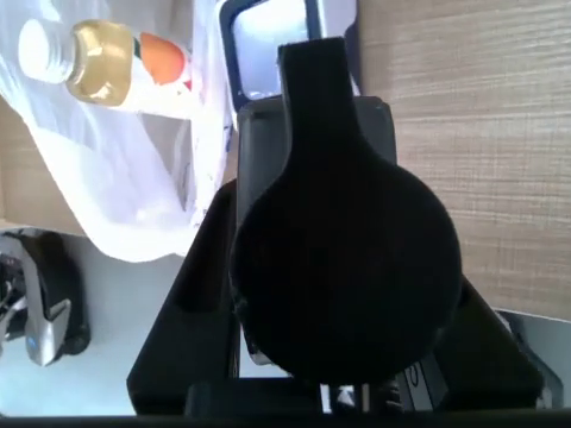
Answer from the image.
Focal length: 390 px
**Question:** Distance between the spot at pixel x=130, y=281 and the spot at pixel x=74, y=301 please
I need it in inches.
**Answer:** 13 in.

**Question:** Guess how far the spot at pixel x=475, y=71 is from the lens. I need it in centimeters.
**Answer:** 27 cm.

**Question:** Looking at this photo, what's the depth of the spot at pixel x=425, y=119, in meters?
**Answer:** 0.29 m.

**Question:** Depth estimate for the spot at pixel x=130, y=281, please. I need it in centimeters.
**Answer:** 159 cm.

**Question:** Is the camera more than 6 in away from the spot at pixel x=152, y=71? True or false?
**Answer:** True.

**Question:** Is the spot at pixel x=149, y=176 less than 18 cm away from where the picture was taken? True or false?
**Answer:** False.

